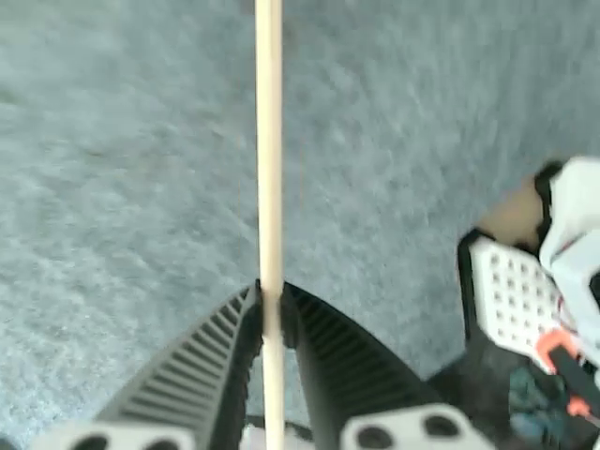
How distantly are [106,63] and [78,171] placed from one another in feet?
0.180

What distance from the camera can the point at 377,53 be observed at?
20.7 cm

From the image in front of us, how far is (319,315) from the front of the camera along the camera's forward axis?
113 millimetres

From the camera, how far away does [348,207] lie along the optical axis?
0.743 ft

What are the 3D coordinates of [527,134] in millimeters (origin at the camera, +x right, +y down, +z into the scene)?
(119, -47, 220)

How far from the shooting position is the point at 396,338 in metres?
0.246

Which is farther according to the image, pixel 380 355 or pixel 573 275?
pixel 573 275

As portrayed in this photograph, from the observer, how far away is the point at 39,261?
22.5cm

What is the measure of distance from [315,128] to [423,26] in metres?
0.070

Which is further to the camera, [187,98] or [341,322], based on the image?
[187,98]

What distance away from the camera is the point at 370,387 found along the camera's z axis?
0.282ft

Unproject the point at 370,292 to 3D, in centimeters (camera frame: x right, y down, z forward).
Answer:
(4.1, 3.7, 23.9)

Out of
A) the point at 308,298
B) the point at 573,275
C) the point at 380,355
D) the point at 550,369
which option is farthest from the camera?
the point at 550,369

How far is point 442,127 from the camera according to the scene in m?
0.218

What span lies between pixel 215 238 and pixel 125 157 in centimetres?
6.1

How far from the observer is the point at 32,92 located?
20.4cm

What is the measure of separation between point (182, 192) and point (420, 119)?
128 millimetres

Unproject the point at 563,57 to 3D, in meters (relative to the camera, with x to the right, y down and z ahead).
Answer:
(0.133, -0.084, 0.212)

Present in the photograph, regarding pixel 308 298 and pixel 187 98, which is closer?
pixel 308 298

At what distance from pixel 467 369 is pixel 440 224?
0.302 ft

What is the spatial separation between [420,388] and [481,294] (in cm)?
16.4

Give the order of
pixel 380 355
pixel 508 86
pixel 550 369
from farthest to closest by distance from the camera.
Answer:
pixel 550 369
pixel 508 86
pixel 380 355

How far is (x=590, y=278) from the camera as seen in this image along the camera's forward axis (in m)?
0.187
